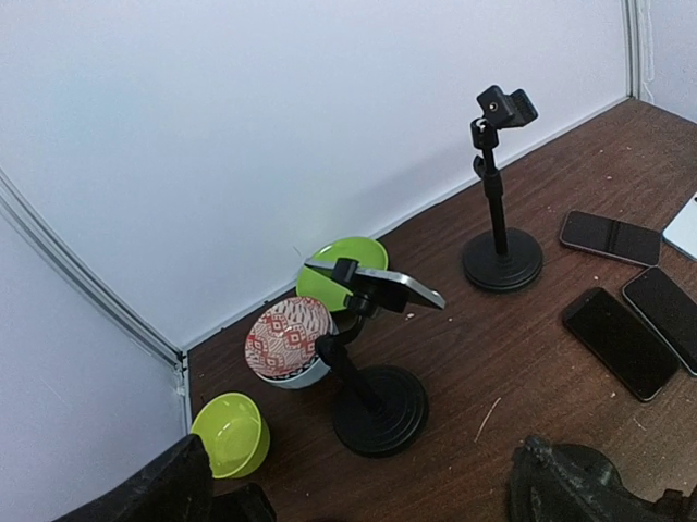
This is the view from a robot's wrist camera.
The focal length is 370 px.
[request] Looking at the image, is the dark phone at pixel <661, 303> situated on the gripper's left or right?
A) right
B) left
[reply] A)
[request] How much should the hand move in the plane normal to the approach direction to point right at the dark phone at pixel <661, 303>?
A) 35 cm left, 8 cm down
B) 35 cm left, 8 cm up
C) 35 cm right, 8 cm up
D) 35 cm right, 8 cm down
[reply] D)
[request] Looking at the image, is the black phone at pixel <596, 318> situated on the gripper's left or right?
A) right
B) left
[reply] A)
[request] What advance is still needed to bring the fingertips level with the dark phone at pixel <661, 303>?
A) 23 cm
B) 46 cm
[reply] A)
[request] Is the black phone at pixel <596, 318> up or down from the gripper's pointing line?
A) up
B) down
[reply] B)
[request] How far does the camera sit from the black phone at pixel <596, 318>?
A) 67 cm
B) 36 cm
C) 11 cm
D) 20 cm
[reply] B)
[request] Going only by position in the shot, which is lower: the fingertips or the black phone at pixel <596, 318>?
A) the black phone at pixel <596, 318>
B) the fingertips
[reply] B)
